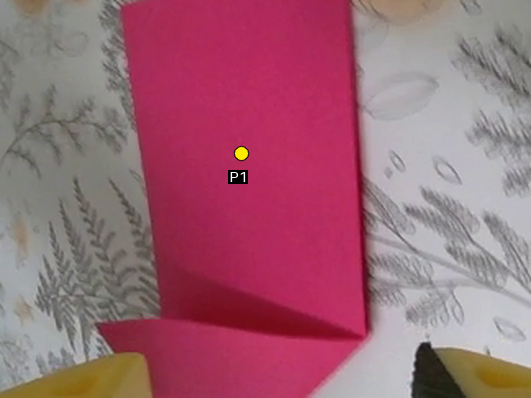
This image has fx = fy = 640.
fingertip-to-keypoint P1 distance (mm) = 104
